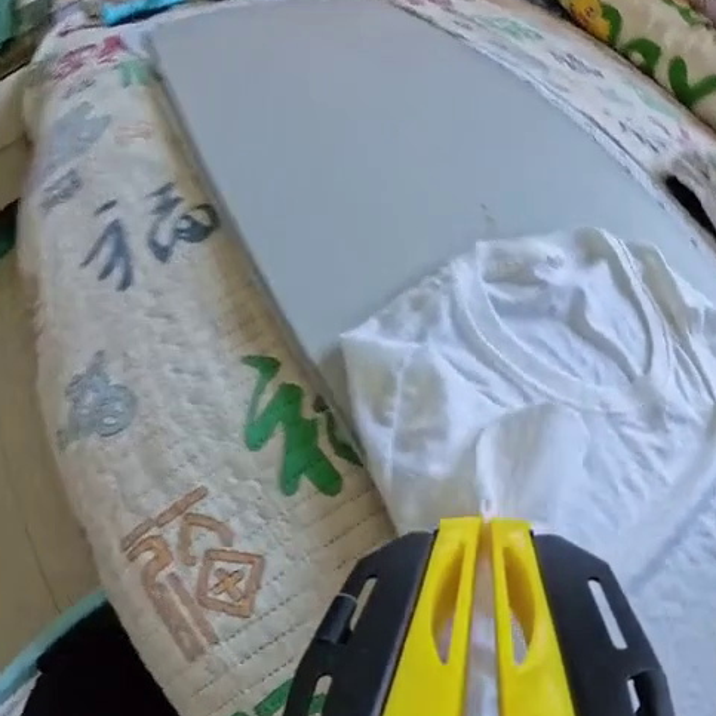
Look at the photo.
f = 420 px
Pick the farther one: the spot at <586, 194> or the spot at <657, 596>.
the spot at <586, 194>

The spot at <657, 596> to the spot at <280, 390>, how far in cm?
~23.0 cm

Any idea how far the spot at <644, 270> is from the spot at <562, 506> in cm?
~21.4 cm

How far from the spot at <159, 558> is the spot at <200, 448> in cm?
~5.7 cm

Range to the spot at <562, 506> in cm?
~17.9 cm

Ranking the spot at <159, 558> and the spot at <644, 270> by distance from the camera, which comes out farther?
the spot at <644, 270>

